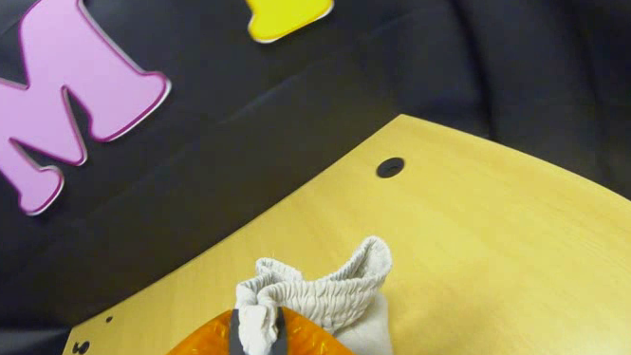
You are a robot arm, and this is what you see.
Please determine whether pixel [359, 4] is closer to the camera than pixel [133, 26]. no
Please determine whether pixel [104, 7] is closer to the camera than pixel [251, 3]. yes
Please determine whether pixel [436, 52] is closer to the camera than pixel [159, 342]. no
What's the range from the camera to pixel [108, 288]? 19.1 in
What's the length of the vector from pixel [104, 7] to pixel [133, 26]? 2.2 in
